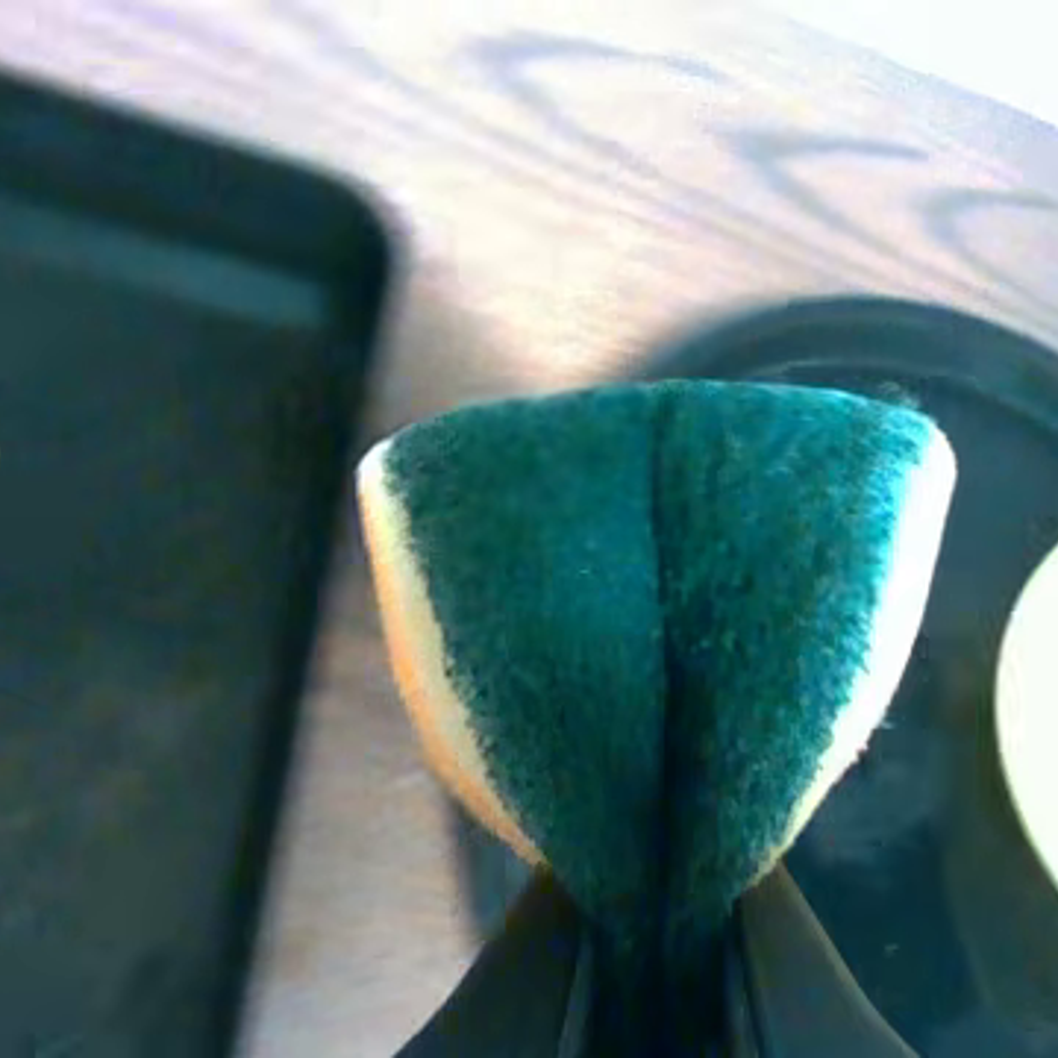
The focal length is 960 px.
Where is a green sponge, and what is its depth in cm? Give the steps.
Pixel: (656, 545)
Edge pixels: (643, 386), (719, 936)
Apparent size = sqrt((719 - 643)**2 + (936 - 386)**2) = 555 px
Actual size ~ 4.6 cm
Distance from the camera = focal length * actual size / apparent size = 960 * 4.6 / 555 = 8.0 cm
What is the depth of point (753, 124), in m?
0.410
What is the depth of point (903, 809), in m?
0.300
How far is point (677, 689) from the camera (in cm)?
7.5
